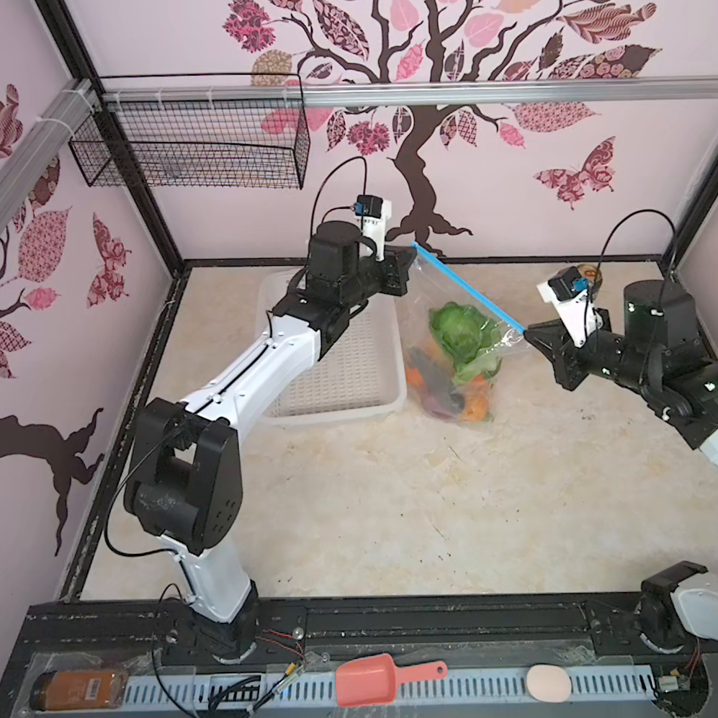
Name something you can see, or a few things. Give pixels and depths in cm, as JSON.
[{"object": "black base rail", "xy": [615, 633], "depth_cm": 74.8}]
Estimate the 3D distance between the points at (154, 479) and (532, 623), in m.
0.60
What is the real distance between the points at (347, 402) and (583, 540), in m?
0.47
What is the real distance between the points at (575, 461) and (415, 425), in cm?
29.0
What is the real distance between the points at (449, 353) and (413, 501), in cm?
27.7
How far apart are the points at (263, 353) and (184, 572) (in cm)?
24.5
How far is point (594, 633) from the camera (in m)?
0.75
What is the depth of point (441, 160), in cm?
109.2
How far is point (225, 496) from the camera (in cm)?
49.5
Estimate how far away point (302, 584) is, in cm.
80.8
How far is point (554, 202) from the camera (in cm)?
117.4
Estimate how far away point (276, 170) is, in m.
0.87
